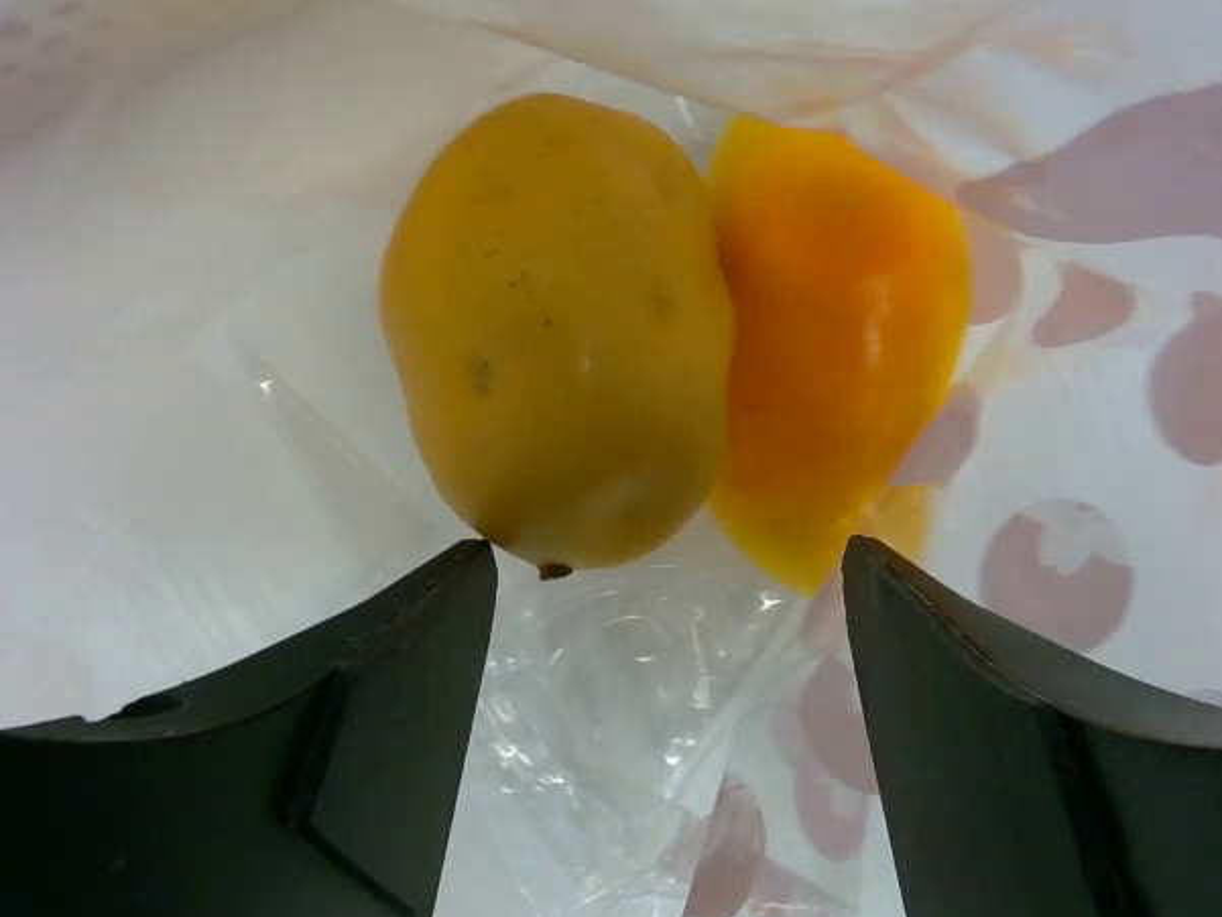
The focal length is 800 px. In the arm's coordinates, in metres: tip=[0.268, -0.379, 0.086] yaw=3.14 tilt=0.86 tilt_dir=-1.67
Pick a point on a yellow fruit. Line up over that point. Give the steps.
Yellow fruit: pixel (560, 332)
Going straight down, the gripper lands at: (642, 521)
Offset right in the picture: about -0.019 m
Offset up in the picture: about 0.038 m
Picture right, in the arm's axes = (cos(yaw), sin(yaw)) = (cos(3.14), sin(3.14)) = (-1.000, 0.002)
Picture up, in the arm's axes = (-sin(yaw), cos(yaw)) = (-0.002, -1.000)
Move = offset right * picture right + offset up * picture up = -0.019 * (-1.000, 0.002) + 0.038 * (-0.002, -1.000) = (0.019, -0.038) m
New position = tip + move = (0.268, -0.379) + (0.019, -0.038) = (0.287, -0.417) m
Distance to move = sqrt(0.019^2 + (-0.038)^2) = 0.042 m
Lined up to begin with (within 0.02 m)? 0.042 >= 0.02, so no
